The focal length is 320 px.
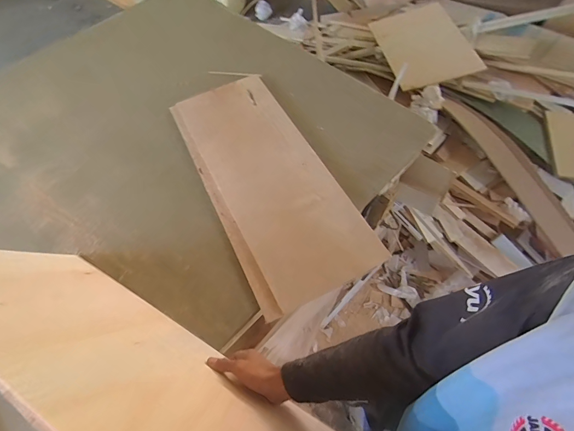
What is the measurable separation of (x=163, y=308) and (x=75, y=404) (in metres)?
0.34

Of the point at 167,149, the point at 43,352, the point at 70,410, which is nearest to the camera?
the point at 70,410

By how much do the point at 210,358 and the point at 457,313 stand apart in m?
0.41

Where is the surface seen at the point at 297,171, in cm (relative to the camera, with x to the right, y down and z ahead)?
(2.7, -11.0, 81.8)

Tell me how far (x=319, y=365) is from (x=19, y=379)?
1.219 ft

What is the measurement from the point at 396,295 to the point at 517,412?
3.989 feet

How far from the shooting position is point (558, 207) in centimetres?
127.7

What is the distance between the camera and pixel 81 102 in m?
1.01

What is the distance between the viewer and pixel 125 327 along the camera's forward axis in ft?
1.81

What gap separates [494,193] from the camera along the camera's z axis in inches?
51.43

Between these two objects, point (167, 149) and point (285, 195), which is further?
point (167, 149)

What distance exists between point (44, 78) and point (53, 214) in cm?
62.6

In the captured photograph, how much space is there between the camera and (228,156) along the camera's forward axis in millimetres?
853

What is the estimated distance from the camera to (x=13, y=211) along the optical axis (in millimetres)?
809

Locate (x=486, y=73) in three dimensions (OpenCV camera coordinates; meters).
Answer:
(0.813, -0.579, 1.342)

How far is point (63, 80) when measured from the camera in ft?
3.57

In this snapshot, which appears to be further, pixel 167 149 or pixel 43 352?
pixel 167 149

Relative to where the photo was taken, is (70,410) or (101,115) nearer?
(70,410)

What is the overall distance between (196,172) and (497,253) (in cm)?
118.7

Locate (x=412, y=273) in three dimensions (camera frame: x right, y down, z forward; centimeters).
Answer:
(55.8, 25.6, 145.7)

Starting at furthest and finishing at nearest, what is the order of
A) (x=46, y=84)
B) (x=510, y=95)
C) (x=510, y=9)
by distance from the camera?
(x=510, y=9), (x=510, y=95), (x=46, y=84)

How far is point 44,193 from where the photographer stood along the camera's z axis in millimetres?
838

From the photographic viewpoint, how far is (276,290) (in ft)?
2.22
